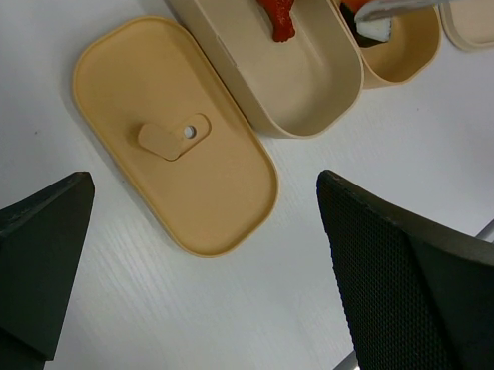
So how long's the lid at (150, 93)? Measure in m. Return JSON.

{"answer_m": 0.186}

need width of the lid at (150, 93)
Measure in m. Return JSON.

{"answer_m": 0.100}

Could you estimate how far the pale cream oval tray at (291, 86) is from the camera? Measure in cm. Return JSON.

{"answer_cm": 33.6}

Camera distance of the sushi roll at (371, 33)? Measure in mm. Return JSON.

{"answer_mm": 339}

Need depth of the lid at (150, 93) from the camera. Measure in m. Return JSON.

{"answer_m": 0.289}

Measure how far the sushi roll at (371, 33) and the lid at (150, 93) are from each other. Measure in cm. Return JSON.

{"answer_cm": 20.2}

